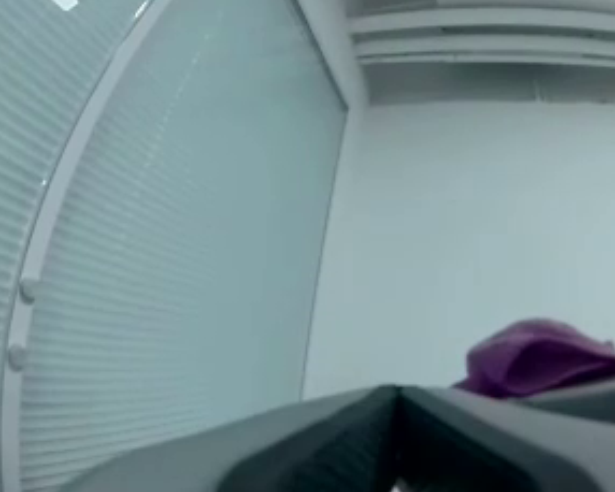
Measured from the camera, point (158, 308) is 752 millimetres away.
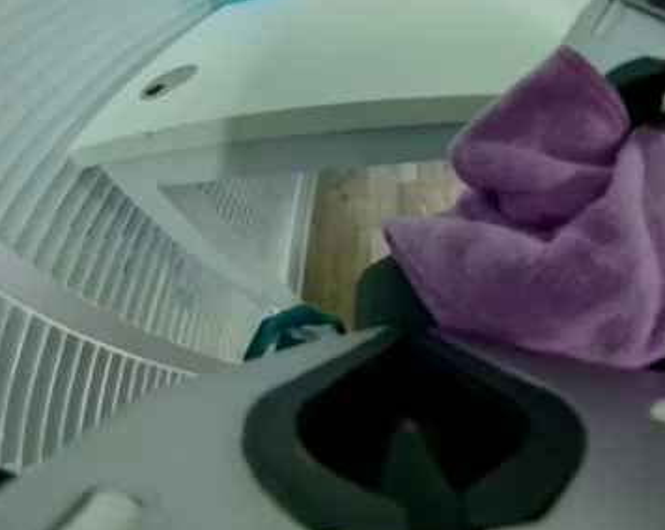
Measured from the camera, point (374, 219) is 986 millimetres away.
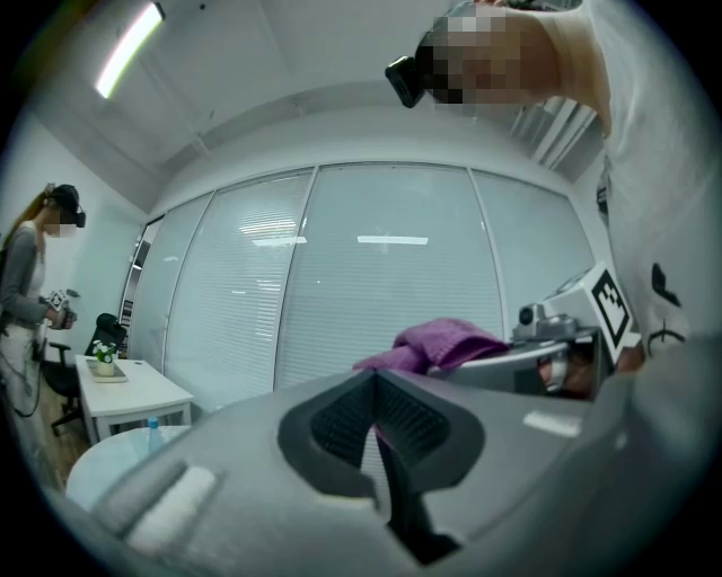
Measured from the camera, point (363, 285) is 820 millimetres away.
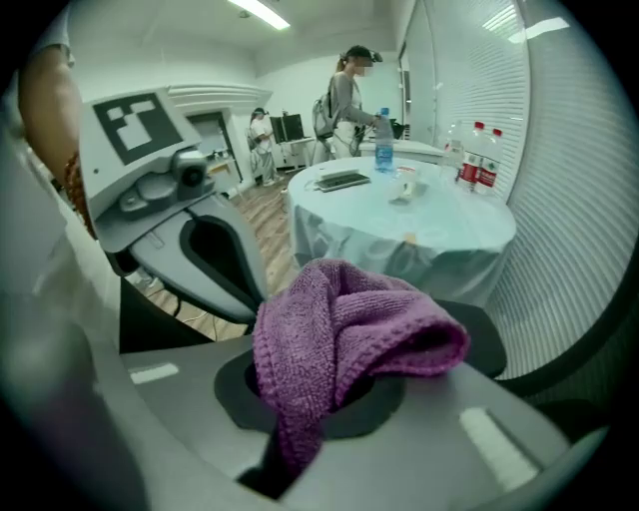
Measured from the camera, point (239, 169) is 3184 millimetres away.
